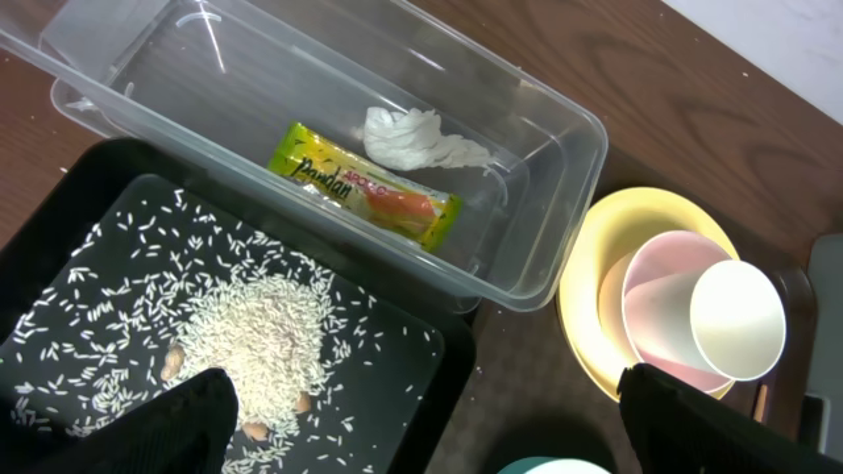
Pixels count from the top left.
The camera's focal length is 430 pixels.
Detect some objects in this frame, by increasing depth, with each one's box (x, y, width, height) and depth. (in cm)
1. black tray: [0, 140, 474, 333], 27.1 cm
2. brown nut: [161, 345, 25, 37], 27.2 cm
3. brown nut: [242, 423, 27, 18], 27.6 cm
4. white cup: [626, 261, 160, 120], 28.1 cm
5. white rice pile: [167, 275, 166, 163], 28.8 cm
6. crumpled white tissue: [364, 107, 129, 64], 30.4 cm
7. yellow snack packet: [269, 122, 192, 129], 31.0 cm
8. clear plastic container: [0, 0, 607, 311], 31.3 cm
9. pink cup: [599, 230, 132, 162], 33.4 cm
10. yellow bowl: [557, 188, 182, 214], 36.5 cm

